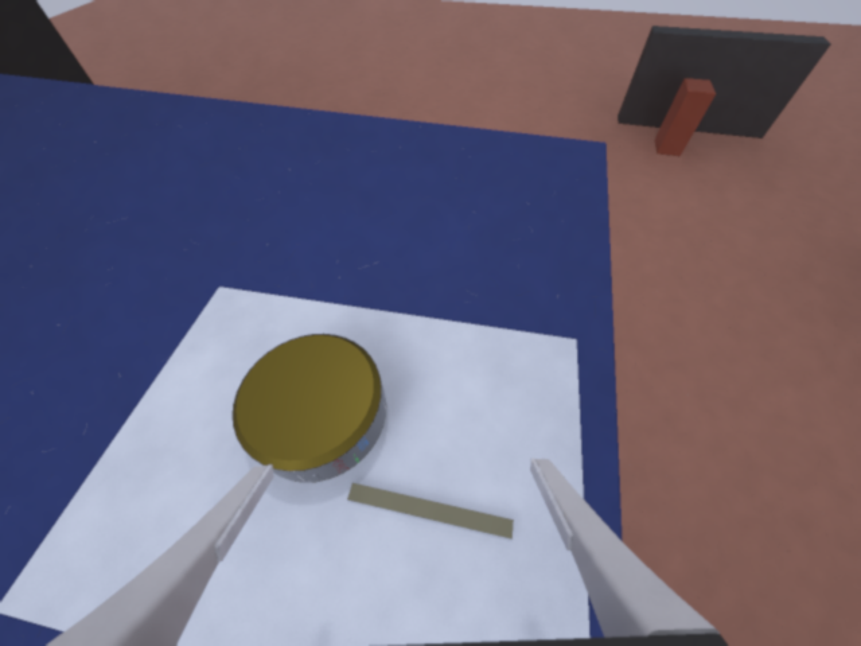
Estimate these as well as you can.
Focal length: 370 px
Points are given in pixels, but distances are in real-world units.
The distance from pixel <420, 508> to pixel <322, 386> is 3.4 inches.
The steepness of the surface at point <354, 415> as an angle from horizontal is 0°.
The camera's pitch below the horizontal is 55°.
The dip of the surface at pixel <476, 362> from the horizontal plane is 0°.
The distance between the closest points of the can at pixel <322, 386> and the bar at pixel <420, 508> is 0.3 inches.
